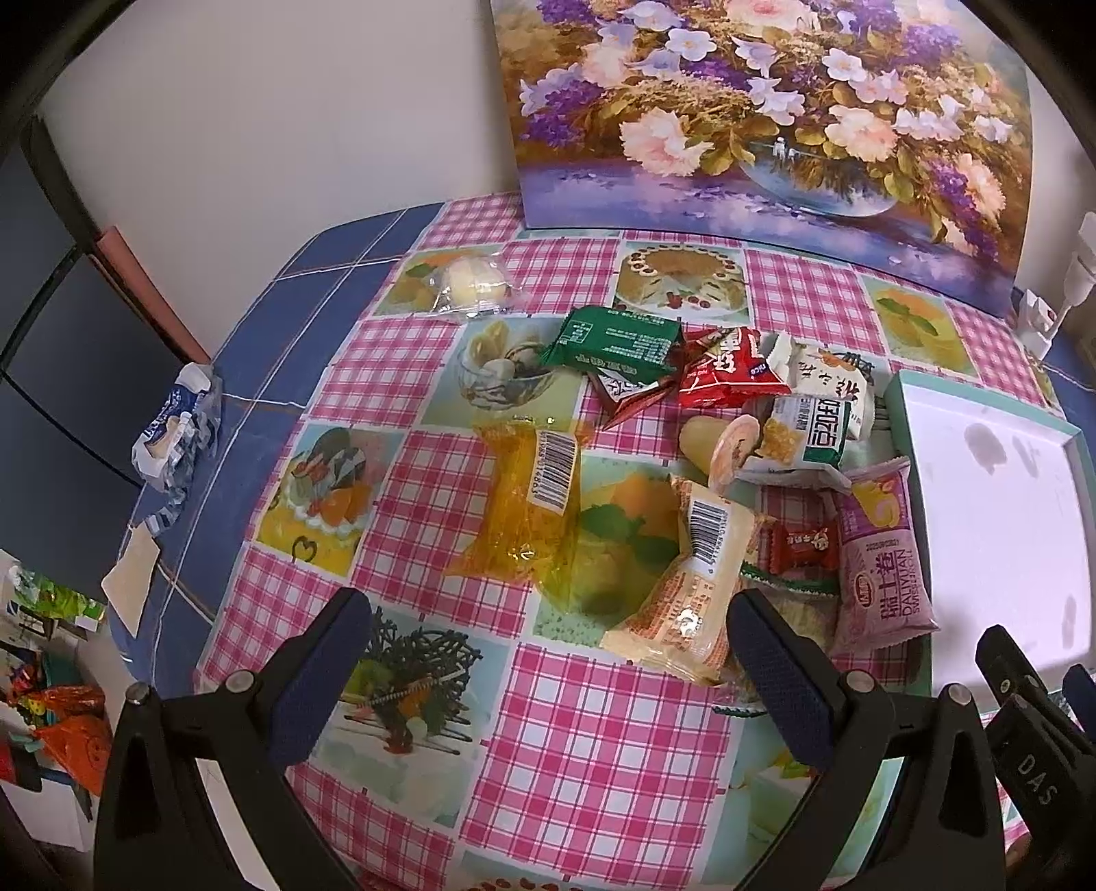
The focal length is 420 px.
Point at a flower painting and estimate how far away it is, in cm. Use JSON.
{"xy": [668, 122], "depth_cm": 28.4}
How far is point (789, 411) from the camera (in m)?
0.224
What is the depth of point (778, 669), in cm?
7.6
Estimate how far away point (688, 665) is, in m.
0.177
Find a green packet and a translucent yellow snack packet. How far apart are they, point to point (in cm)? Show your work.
Green packet: pixel (633, 345), depth ~ 24.0 cm
Translucent yellow snack packet: pixel (531, 512), depth ~ 21.0 cm
Gap in the image plane ~ 11.3 cm
Depth gap = 24.0 - 21.0 = 3.0 cm
Total distance = sqrt(gap in the image plane**2 + depth gap**2) = sqrt(11.3**2 + 3.0**2) = 11.7 cm
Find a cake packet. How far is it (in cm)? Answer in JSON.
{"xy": [884, 598], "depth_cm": 15.4}
